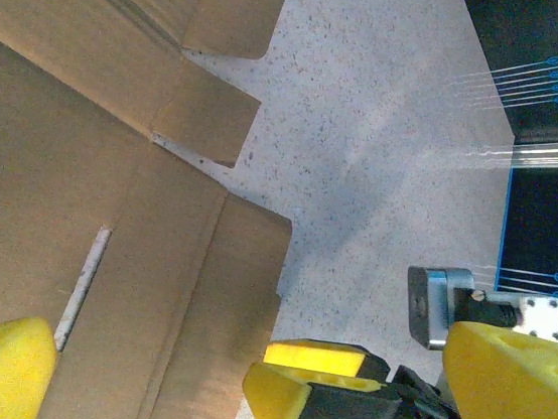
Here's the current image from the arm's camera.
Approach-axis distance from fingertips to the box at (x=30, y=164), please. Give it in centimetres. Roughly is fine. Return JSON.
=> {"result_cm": 8}
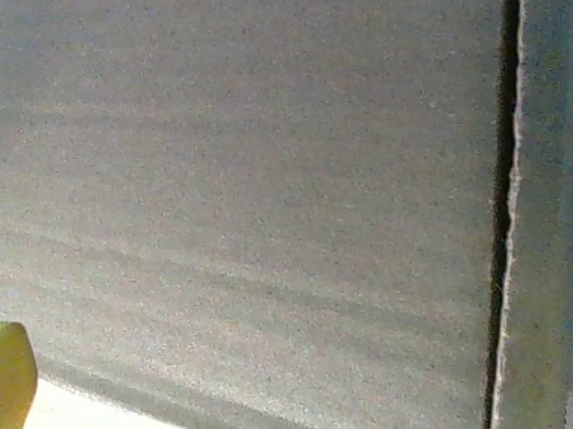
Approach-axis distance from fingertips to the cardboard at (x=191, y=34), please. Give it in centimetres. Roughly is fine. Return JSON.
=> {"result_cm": 6}
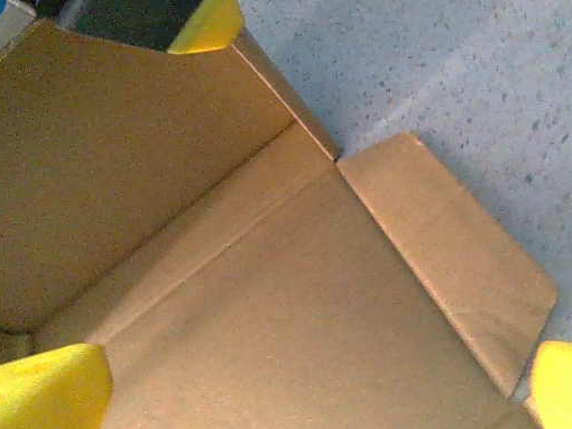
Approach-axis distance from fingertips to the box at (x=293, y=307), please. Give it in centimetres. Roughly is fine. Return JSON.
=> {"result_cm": 13}
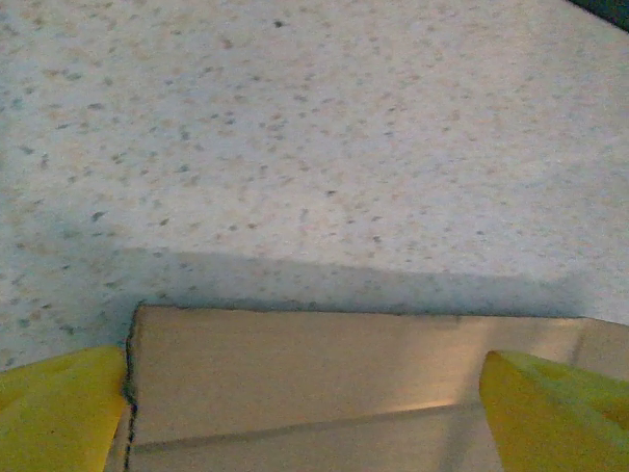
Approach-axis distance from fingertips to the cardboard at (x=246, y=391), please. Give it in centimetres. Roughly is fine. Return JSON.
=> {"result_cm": 5}
